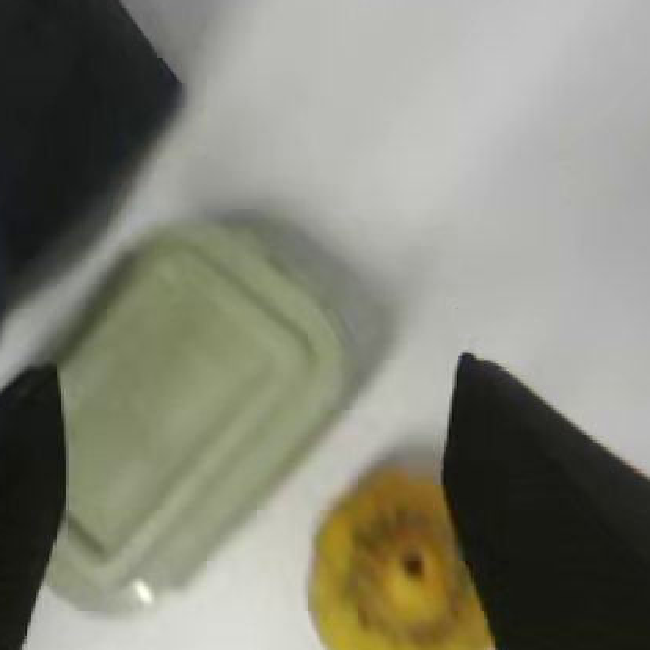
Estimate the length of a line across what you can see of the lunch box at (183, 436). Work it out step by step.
Real span ≈ 10.6 cm
Edges: (74, 340), (260, 505)
Span in pixels = √((260 - 74)² + (505 - 340)²) = 249 px
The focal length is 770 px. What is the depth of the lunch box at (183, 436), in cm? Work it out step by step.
Depth = focal length · real span / span in pixels = 770 · 10.6 / 249 = 32.8 cm
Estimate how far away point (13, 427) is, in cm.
9.7
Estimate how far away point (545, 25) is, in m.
0.38
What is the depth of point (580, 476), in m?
0.09
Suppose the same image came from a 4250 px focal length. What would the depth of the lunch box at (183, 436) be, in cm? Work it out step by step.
Depth = focal length · real span / span in pixels = 4250 · 10.6 / 249 = 180.9 cm
